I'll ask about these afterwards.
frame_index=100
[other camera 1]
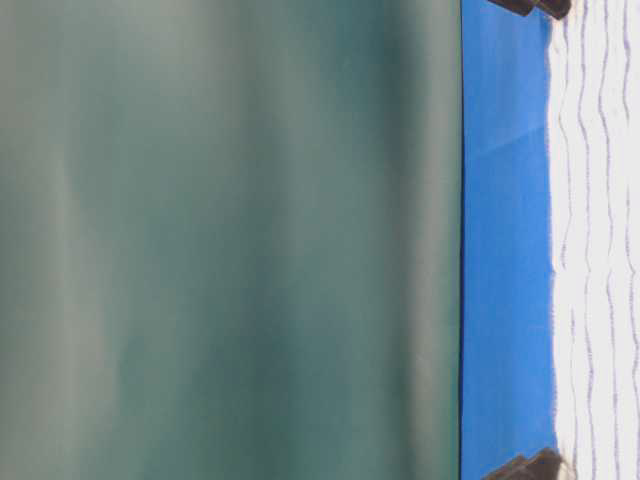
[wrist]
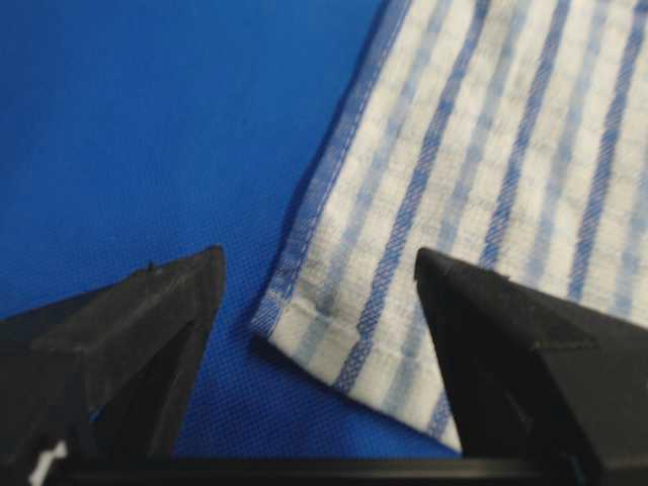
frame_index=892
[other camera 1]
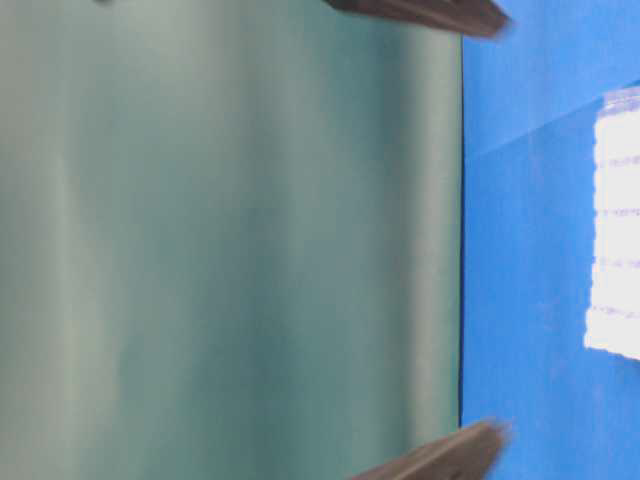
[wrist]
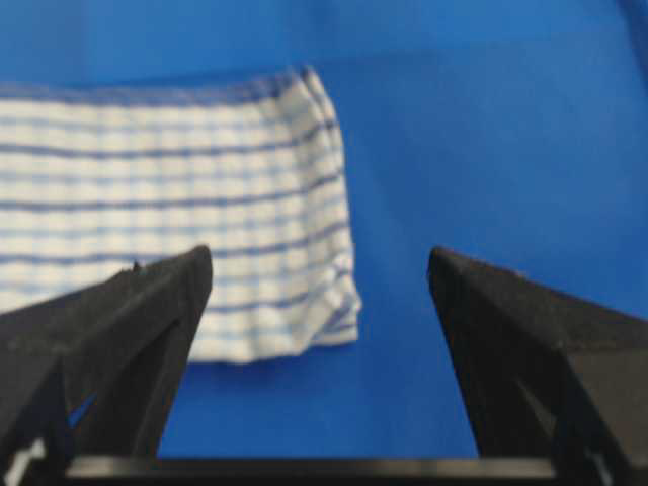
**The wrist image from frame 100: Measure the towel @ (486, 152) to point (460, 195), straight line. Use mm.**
Best guess: 17 millimeters.

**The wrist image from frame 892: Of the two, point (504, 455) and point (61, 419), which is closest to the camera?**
Point (61, 419) is closer to the camera.

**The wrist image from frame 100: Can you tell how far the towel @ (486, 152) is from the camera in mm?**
Looks like 200 millimeters.

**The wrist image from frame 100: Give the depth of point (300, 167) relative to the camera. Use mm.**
Somewhere near 199 millimeters.

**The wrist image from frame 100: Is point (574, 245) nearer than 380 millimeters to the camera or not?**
yes

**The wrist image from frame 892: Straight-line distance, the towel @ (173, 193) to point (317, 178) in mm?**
The distance is about 67 millimeters.

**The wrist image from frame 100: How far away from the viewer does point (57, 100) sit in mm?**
About 206 millimeters.

